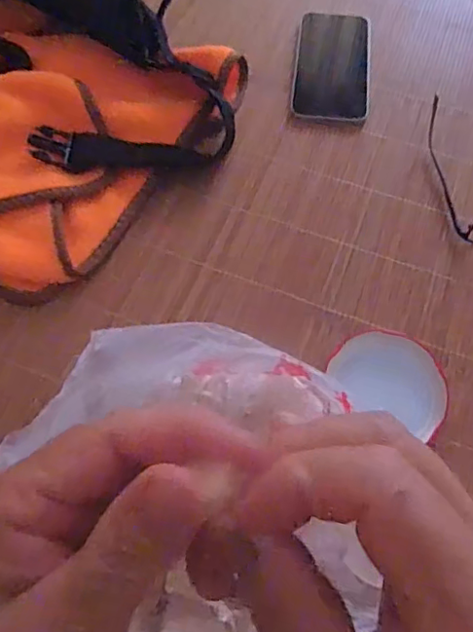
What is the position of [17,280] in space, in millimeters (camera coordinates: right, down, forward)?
(-158, -28, 427)

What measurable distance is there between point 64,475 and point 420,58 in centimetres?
51.2

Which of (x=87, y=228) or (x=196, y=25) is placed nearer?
(x=87, y=228)

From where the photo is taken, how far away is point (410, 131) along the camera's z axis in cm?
47.6

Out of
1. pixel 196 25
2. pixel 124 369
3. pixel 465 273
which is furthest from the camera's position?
pixel 196 25

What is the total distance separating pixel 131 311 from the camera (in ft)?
1.39

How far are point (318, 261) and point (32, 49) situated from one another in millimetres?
330

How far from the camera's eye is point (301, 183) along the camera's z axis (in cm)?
46.3

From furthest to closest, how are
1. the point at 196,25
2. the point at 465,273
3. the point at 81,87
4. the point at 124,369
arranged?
the point at 196,25 → the point at 81,87 → the point at 465,273 → the point at 124,369

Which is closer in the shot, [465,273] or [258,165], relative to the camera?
[465,273]

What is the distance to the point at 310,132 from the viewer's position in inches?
19.09

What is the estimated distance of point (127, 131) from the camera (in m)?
0.46

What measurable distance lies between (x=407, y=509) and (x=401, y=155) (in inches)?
15.51

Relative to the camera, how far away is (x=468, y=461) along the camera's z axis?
0.37 m

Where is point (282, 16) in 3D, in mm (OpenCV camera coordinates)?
(48, -315, 550)

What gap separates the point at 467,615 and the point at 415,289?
31.3 cm

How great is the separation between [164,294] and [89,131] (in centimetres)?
15.4

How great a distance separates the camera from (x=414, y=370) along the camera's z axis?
381 millimetres

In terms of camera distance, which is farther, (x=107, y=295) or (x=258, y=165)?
(x=258, y=165)

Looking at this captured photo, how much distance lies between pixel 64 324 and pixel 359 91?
0.33 m

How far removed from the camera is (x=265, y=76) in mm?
513

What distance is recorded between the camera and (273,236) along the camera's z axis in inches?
17.51

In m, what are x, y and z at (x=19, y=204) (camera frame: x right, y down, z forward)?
(-0.163, -0.086, 0.435)
